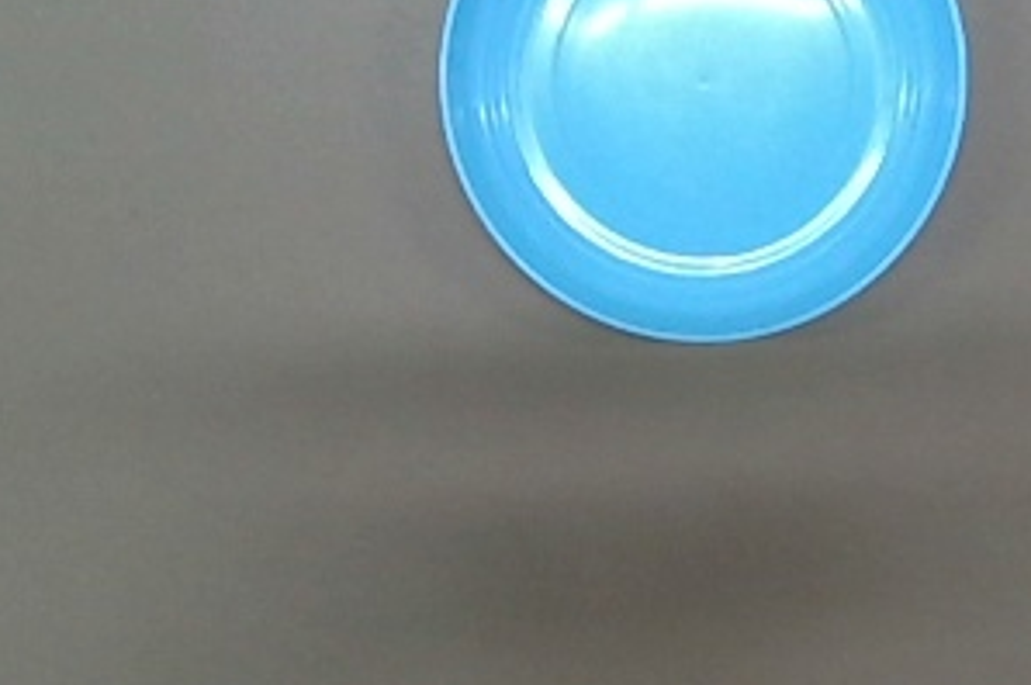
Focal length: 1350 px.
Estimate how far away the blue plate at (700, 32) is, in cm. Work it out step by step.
True span: about 19.8 cm
Edges: (441, 77), (963, 77)
Apparent span = 963 - 441 = 522 px
Depth = focal length * true span / apparent span = 1350 * 19.8 / 522 = 51.2 cm
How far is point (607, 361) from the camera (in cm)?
53.7
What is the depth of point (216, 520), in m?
0.540
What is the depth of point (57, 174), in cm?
52.5
